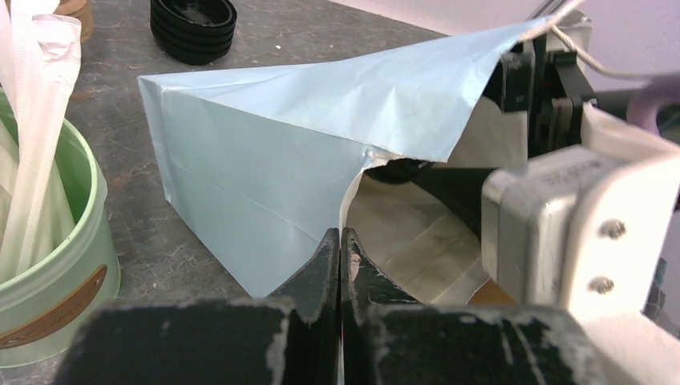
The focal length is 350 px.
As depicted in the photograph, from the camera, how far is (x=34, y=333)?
7.03 inches

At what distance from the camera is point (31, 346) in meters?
0.200

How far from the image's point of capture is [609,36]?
0.726m

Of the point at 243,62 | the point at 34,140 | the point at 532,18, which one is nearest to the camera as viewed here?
the point at 34,140

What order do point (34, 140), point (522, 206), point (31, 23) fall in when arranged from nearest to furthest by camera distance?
point (522, 206) < point (31, 23) < point (34, 140)

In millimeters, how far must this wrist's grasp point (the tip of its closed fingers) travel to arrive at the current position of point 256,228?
82

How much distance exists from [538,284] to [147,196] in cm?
32.4

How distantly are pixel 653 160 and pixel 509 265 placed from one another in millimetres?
47

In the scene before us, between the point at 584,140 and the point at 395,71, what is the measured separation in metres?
0.075

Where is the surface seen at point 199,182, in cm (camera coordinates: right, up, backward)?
(-10.6, 0.8, -25.1)

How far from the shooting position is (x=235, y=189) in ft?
0.707

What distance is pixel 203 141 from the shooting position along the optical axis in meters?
0.221

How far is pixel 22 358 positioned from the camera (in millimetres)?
216

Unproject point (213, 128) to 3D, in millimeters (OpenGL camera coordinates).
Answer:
(-79, 39, -207)

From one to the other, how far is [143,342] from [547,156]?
121 mm

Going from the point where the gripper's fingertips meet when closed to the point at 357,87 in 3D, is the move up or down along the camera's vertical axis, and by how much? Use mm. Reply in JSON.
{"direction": "up", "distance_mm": 64}

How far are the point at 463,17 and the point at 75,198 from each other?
2.737ft

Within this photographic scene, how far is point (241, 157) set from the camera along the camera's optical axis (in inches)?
7.75

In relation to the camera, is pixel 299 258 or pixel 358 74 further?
pixel 299 258

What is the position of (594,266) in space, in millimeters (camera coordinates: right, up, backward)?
(68, -20, -93)

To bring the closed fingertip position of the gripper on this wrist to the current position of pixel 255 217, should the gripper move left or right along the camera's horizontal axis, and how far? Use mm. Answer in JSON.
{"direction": "left", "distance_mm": 52}

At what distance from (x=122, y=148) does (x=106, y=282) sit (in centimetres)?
15.8

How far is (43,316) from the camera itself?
0.168 m

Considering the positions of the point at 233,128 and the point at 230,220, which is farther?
the point at 230,220

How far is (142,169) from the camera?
1.075ft

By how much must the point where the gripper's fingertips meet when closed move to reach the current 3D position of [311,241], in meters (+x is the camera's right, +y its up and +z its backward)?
(-0.015, -0.005, -0.021)

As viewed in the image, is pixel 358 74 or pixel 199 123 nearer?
pixel 358 74
